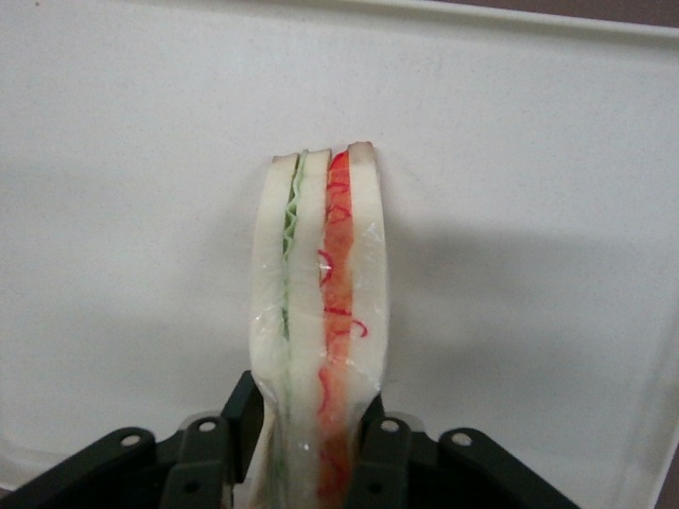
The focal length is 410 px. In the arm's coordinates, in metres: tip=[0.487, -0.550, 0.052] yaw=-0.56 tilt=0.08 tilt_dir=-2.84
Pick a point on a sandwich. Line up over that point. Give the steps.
Sandwich: pixel (318, 318)
Going straight down, the gripper lands at: (311, 391)
Offset right in the picture ~ 0.006 m
Offset up in the picture ~ 0.039 m
Picture right, in the arm's axes = (cos(yaw), sin(yaw)) = (cos(-0.56), sin(-0.56)) = (0.847, -0.531)
Picture up, in the arm's axes = (-sin(yaw), cos(yaw)) = (0.531, 0.847)
Move = offset right * picture right + offset up * picture up = 0.006 * (0.847, -0.531) + 0.039 * (0.531, 0.847) = (0.026, 0.030) m
Goal = tip + move = (0.487, -0.550) + (0.026, 0.030) = (0.513, -0.520) m
Distance to move = sqrt(0.026**2 + 0.030**2) = 0.040 m
Lined up to begin with (within 0.02 m)? 0.040 >= 0.02, so no
